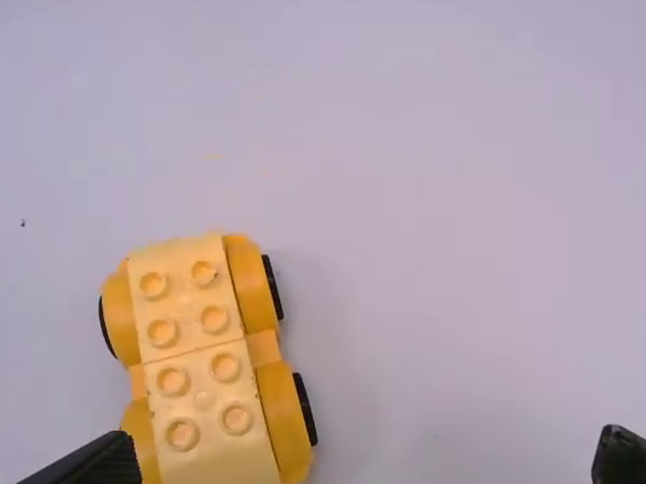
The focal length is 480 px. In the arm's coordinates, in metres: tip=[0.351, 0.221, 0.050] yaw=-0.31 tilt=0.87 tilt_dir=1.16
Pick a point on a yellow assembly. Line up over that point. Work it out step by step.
Yellow assembly: at (218, 421)
Where the gripper would land: (337, 471)
Offset right in the image ≈ -0.037 m
Offset up in the image ≈ 0.012 m
Image right, in the arm's axes = (cos(yaw), sin(yaw)) = (cos(-0.31), sin(-0.31)) = (0.952, -0.305)
Image up, in the arm's axes = (-sin(yaw), cos(yaw)) = (0.305, 0.952)
Move = offset right * image right + offset up * image up = -0.037 * (0.952, -0.305) + 0.012 * (0.305, 0.952) = (-0.032, 0.023) m
Goal = tip + move = (0.351, 0.221) + (-0.032, 0.023) = (0.319, 0.244) m
Length of the move = sqrt((-0.032)^2 + 0.023^2) = 0.039 m
Lined up before the move (within 0.02 m)? 0.039 >= 0.02, so no
